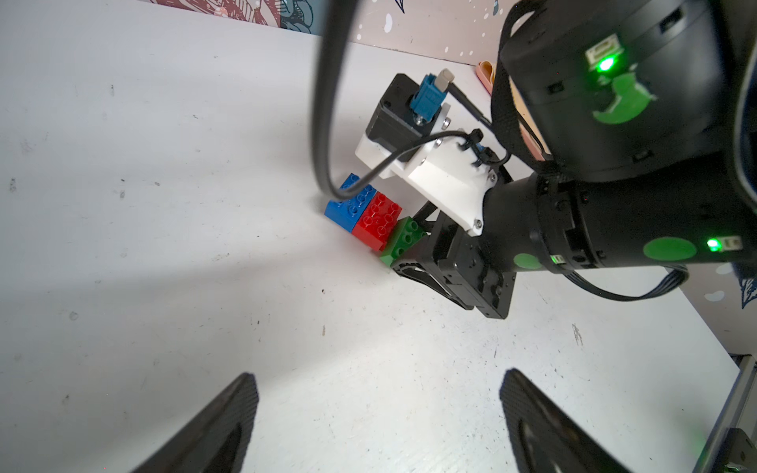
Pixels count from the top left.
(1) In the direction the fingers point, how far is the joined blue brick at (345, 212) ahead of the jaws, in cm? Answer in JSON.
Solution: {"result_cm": 18.7}
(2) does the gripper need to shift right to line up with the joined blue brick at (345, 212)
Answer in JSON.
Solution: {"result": false}
